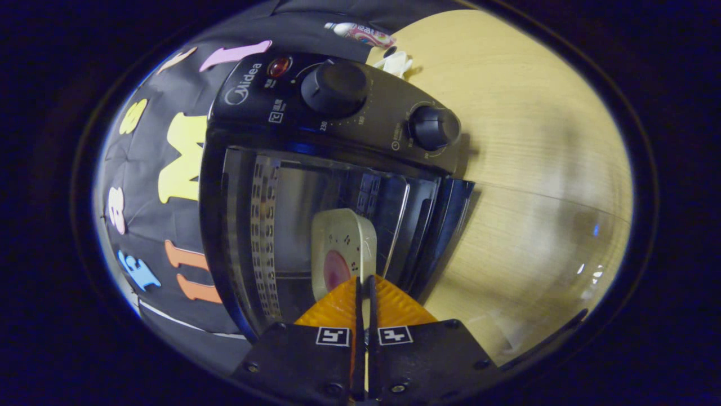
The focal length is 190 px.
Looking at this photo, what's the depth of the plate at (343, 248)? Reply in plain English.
Somewhere near 0.181m.
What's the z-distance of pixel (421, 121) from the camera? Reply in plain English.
Maybe 0.103m.
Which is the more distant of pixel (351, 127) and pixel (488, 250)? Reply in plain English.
The more distant is pixel (488, 250).
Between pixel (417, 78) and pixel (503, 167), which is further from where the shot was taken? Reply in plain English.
It would be pixel (417, 78).
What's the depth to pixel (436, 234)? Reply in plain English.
Pixel (436, 234) sits about 0.150m away.
